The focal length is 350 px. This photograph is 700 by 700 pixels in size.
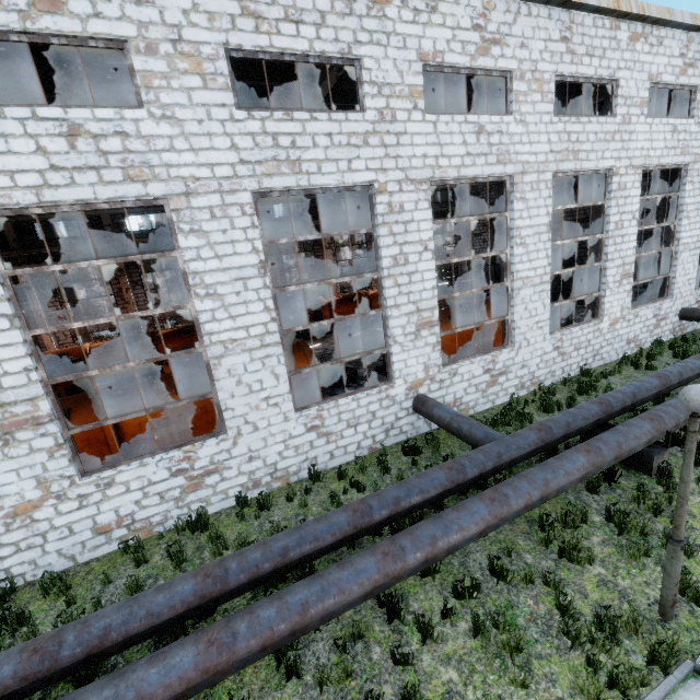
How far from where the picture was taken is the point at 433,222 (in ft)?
30.7

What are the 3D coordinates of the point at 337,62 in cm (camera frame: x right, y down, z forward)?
(-27, -620, 756)

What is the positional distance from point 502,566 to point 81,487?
8.06m

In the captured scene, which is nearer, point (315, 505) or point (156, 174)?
point (156, 174)

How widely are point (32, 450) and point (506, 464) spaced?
916cm

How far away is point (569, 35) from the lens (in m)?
9.80

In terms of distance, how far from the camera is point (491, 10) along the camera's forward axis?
28.5 ft

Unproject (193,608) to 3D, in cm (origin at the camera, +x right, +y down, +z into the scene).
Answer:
(-218, 360, 487)

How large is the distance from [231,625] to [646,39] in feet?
60.2

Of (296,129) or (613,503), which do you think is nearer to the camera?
(613,503)

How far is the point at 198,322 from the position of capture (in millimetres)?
7484

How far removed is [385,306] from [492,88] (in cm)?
1215

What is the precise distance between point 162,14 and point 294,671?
420 inches

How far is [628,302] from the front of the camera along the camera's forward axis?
43.9ft

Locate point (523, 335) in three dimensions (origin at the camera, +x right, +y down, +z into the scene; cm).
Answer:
(564, -48, 1139)

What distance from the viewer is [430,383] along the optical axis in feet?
33.5

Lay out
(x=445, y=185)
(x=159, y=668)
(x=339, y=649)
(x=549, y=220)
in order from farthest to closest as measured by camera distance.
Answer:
1. (x=549, y=220)
2. (x=445, y=185)
3. (x=339, y=649)
4. (x=159, y=668)

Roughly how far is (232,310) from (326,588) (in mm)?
5467

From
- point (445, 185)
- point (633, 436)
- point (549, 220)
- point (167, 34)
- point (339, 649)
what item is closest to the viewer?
point (339, 649)

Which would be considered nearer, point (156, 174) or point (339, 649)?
point (339, 649)

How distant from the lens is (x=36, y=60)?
8930mm

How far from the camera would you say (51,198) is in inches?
237

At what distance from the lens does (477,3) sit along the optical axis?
8500mm
